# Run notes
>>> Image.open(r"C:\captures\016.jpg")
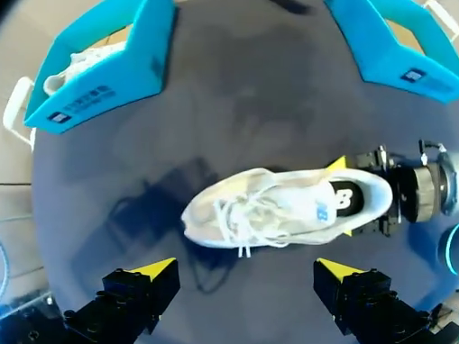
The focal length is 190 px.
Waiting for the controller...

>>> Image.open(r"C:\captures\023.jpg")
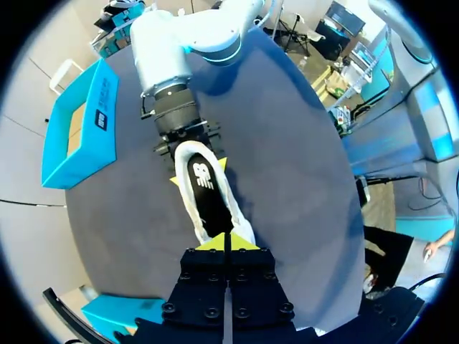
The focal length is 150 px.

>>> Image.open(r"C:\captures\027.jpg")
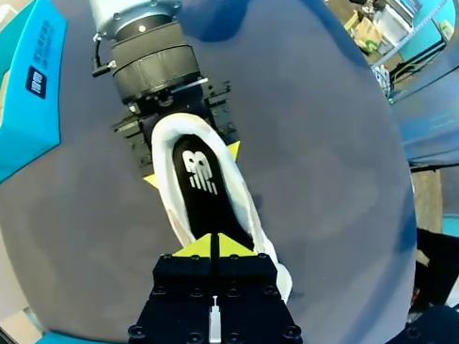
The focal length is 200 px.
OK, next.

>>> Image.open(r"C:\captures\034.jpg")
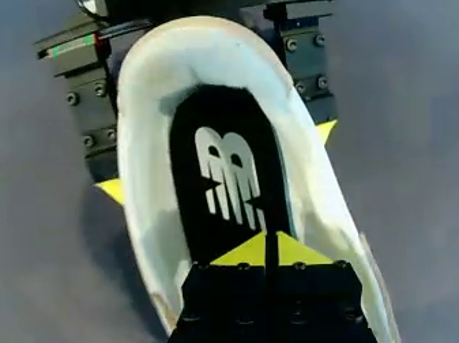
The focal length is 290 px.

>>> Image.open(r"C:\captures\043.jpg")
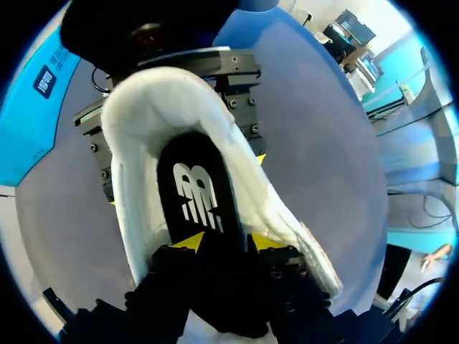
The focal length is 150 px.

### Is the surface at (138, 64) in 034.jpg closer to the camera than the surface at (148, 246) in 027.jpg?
yes

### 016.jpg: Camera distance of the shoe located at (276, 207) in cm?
20.3 cm

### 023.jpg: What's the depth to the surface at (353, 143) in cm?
57.1 cm

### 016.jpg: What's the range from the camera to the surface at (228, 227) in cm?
21.7 cm

